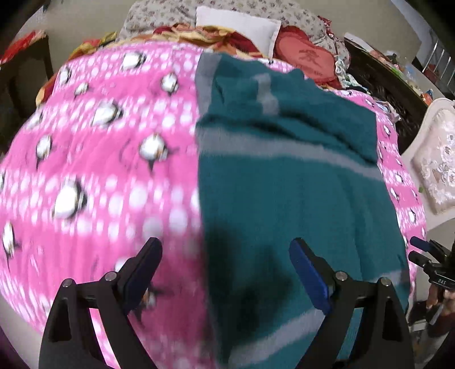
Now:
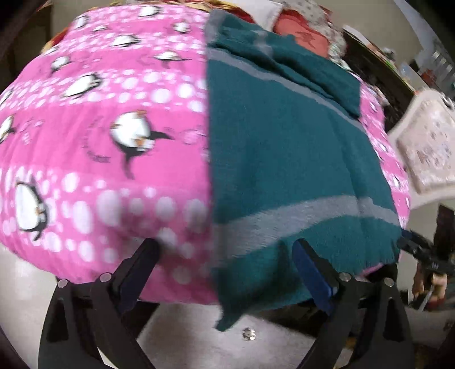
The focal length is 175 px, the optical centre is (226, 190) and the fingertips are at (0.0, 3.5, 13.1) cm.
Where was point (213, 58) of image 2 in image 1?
[205, 150]
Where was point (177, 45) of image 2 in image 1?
[164, 120]
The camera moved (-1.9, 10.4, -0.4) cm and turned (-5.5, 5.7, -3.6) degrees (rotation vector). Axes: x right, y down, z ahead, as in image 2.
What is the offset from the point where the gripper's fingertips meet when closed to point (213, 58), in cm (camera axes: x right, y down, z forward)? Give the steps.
Match in image 1: (205, 150)
Lens distortion: too large to triangulate
Estimated depth ≈ 17.0 cm
Right of the camera ≈ -1.5 cm
Down from the camera ≈ -16.3 cm
From the fingertips = (right, down, depth) − fingertips = (-1.5, -16.3, 17.0) − (0.0, 3.5, 13.1) = (-1.5, -19.8, 3.9) cm
Would closing now pinch that exact spot? no
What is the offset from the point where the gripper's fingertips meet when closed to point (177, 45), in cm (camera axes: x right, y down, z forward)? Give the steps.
Match in image 1: (164, 120)
Lens distortion: too large to triangulate
Estimated depth ≈ 18.7 cm
Right of the camera ≈ -7.2 cm
Down from the camera ≈ -21.7 cm
From the fingertips = (right, down, depth) − fingertips = (-7.2, -21.7, 18.7) − (0.0, 3.5, 13.1) = (-7.2, -25.2, 5.6) cm
Would closing now pinch that exact spot? no
